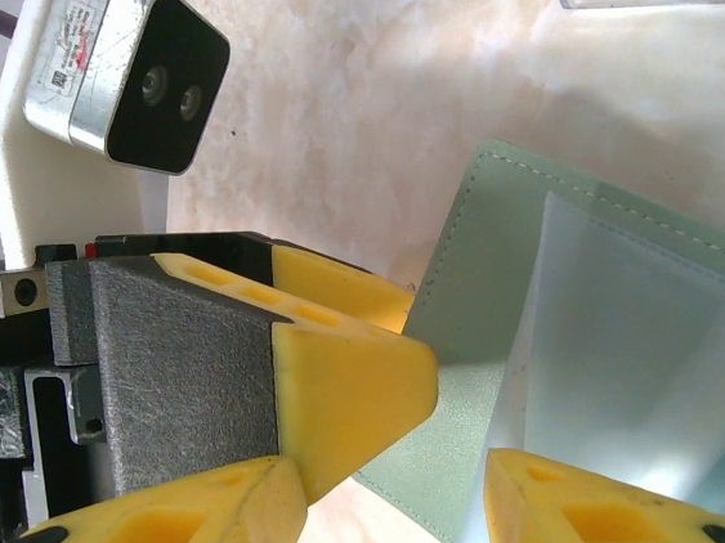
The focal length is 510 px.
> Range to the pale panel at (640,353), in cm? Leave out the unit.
9.6
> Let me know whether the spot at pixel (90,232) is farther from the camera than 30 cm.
nope
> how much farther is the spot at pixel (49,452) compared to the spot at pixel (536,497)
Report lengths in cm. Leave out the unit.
3.2
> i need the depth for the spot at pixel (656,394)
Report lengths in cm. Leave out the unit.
9.5
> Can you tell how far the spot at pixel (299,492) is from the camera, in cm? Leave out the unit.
8.9
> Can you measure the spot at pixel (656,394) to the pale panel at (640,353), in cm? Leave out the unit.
0.8
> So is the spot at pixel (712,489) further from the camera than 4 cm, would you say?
yep
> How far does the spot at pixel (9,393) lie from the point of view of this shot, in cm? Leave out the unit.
10.0
